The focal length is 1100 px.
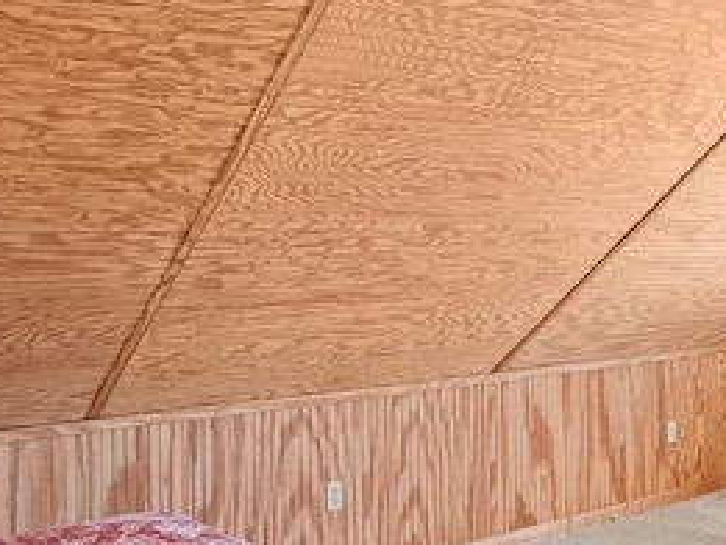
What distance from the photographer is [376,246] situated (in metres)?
3.18

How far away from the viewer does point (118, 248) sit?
2743 millimetres

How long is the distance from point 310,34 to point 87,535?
1167mm

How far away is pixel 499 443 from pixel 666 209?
1158 millimetres

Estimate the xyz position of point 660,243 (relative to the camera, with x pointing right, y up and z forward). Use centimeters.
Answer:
(109, 11, 390)

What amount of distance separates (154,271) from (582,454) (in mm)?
2328

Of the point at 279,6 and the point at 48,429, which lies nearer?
the point at 279,6

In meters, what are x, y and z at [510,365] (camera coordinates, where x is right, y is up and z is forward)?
(0.58, -0.36, 4.24)

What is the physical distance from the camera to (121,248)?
2.75 meters

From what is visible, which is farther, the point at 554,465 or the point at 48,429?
the point at 554,465

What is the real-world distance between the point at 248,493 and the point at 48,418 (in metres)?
0.70

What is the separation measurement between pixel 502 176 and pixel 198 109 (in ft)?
3.37

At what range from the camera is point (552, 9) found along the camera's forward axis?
2617 mm

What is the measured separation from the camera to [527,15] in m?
2.60

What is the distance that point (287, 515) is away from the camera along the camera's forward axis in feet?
12.1

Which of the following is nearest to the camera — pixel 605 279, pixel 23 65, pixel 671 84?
pixel 23 65

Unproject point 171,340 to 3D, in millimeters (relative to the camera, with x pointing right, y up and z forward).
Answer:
(-529, -191, 3162)

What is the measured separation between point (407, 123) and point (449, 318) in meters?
1.11

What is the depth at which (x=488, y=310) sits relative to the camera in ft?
12.4

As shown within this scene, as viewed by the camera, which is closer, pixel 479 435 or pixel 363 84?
pixel 363 84

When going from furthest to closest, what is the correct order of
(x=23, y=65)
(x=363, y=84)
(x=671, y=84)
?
(x=671, y=84)
(x=363, y=84)
(x=23, y=65)

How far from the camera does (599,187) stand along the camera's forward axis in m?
3.39

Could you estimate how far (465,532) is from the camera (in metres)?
4.14
